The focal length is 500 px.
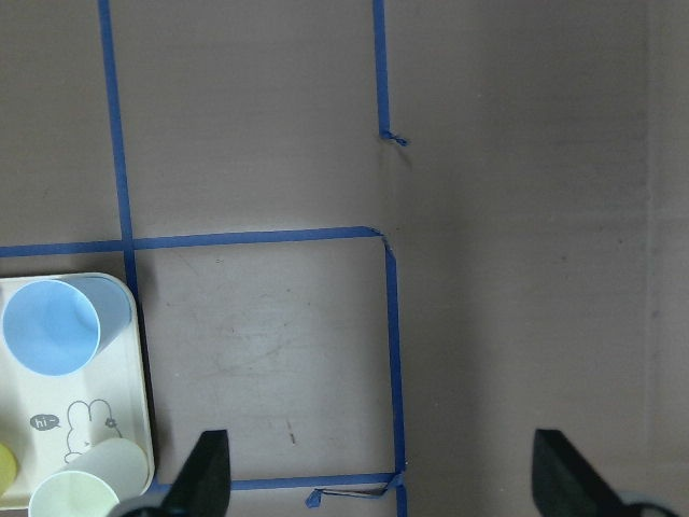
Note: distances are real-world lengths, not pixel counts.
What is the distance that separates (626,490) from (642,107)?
36.5 centimetres

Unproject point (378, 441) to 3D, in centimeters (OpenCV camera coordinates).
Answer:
(3.0, 17.3, 48.0)

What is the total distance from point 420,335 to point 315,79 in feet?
0.83

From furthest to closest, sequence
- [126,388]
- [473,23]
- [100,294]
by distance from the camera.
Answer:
[126,388] → [473,23] → [100,294]

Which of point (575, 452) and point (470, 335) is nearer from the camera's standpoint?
point (575, 452)

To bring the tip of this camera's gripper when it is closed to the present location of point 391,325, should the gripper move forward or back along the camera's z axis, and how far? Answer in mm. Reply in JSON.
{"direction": "forward", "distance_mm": 307}

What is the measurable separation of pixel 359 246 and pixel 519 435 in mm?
239

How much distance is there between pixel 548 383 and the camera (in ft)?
1.55

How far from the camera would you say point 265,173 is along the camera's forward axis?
0.45 metres

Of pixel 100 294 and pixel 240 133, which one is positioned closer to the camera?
pixel 100 294

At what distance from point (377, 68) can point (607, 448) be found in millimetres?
419

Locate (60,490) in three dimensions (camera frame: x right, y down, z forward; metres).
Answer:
(-0.249, 0.200, 0.433)

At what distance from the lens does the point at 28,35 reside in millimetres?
437

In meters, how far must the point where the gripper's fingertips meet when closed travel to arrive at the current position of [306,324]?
0.31

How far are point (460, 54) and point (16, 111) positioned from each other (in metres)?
0.40

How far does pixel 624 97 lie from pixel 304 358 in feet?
1.23

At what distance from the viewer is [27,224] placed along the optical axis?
0.46 m

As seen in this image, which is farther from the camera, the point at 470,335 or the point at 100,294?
the point at 470,335

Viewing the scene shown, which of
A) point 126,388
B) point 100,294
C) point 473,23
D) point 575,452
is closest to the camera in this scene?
point 575,452

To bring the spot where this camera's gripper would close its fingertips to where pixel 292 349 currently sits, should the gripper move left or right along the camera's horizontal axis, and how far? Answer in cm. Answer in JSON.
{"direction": "left", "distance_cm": 6.4}

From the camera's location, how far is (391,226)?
457mm

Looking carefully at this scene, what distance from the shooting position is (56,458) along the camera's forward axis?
48.2cm

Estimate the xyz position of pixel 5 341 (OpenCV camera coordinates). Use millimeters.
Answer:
(-264, 63, 385)

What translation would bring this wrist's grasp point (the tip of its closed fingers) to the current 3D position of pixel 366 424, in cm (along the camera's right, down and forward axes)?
(0.6, 10.0, 31.8)

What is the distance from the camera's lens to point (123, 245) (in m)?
0.46

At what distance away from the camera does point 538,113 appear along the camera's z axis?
447 mm

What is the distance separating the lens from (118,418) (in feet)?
1.56
